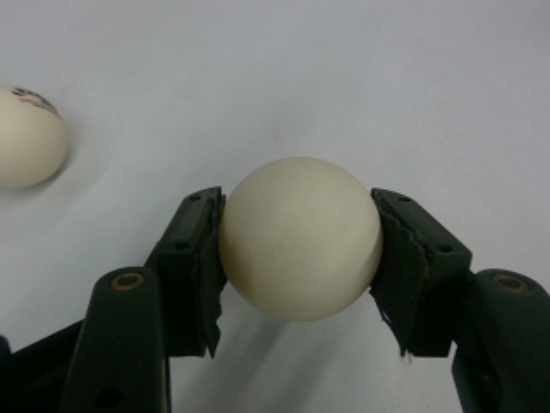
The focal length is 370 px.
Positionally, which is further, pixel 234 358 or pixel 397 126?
pixel 397 126

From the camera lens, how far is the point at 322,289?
0.070 metres

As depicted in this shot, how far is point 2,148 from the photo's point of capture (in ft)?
0.421

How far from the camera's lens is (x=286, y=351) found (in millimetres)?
138

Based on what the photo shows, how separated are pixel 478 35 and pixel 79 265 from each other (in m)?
0.220

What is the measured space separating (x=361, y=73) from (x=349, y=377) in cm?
13.7

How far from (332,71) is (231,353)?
136 millimetres

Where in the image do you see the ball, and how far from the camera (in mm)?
(298, 238), 68 mm

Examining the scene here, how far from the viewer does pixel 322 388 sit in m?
0.134

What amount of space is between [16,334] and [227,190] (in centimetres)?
9.8

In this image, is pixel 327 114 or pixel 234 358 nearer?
pixel 234 358

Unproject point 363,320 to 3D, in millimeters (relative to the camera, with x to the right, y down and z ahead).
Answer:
(34, 44, 143)

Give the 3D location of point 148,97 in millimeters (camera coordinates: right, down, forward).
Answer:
(-60, -52, 174)

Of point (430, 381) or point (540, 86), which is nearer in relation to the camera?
point (430, 381)

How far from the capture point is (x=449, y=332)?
67 mm

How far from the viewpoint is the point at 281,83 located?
0.179 meters

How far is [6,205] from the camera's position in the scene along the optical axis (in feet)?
0.501

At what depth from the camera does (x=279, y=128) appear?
17.1 cm
